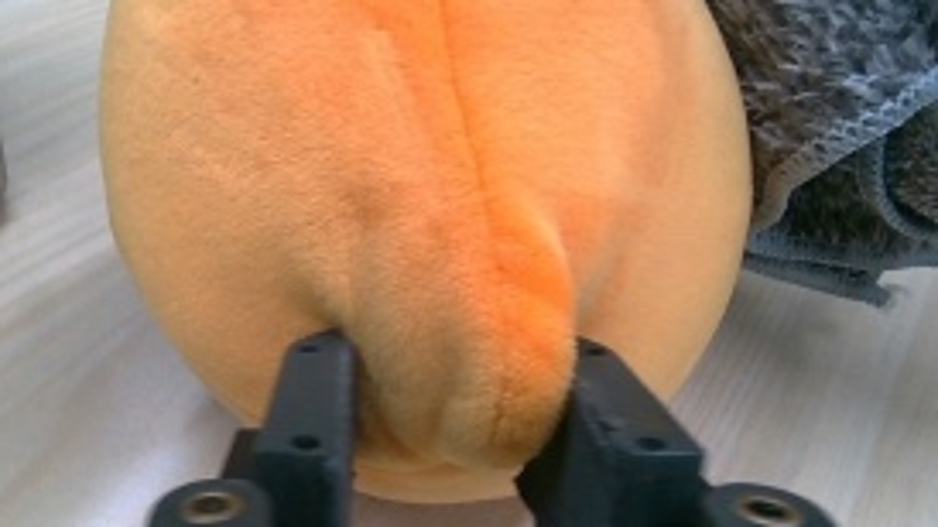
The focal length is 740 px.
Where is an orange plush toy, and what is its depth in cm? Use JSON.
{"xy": [426, 131], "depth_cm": 8.7}
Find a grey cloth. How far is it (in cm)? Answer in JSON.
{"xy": [871, 80], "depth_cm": 13.3}
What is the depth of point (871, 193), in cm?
15.8
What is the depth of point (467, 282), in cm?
8.7
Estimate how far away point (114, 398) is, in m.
0.174
